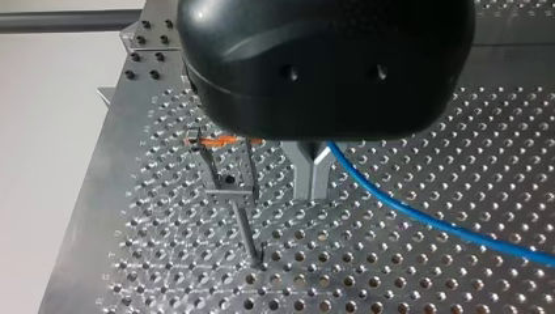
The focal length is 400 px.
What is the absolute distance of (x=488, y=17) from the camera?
485 mm

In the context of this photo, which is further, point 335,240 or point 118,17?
point 118,17

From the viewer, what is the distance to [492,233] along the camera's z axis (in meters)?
0.338

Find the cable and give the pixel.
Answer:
[433, 217]

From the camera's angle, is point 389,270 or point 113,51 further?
point 113,51

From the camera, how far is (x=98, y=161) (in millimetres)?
401

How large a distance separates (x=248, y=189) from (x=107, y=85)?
14.24 inches

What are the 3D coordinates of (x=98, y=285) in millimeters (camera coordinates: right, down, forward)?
(-153, 97, 333)

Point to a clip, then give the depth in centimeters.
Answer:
[225,190], 23.3 centimeters

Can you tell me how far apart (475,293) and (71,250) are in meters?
0.341

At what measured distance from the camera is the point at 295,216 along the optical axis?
0.357m

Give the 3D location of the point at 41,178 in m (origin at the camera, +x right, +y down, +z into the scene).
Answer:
(-0.262, 0.010, 0.434)

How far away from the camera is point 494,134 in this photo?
39.5 centimetres

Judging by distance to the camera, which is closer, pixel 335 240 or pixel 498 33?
pixel 335 240

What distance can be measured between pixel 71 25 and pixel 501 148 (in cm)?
58.5

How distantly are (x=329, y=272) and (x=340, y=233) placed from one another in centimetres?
3.7

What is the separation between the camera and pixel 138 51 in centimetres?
48.5

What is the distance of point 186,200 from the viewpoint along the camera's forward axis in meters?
0.372

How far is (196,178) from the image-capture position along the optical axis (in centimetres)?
38.6
